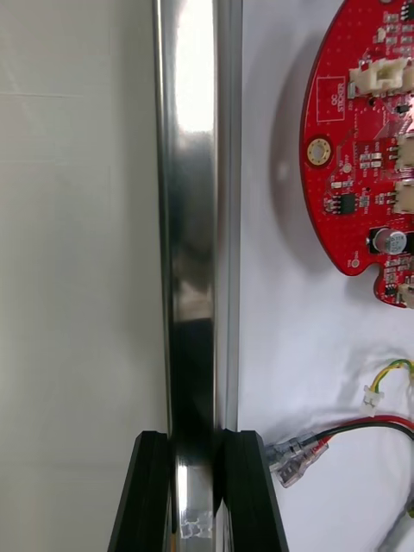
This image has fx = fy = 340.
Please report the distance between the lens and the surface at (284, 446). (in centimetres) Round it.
Estimated at 14 cm.
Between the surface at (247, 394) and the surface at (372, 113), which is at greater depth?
The surface at (247, 394), I'd say.
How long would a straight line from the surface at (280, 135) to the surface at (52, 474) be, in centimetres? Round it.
Around 16 cm.
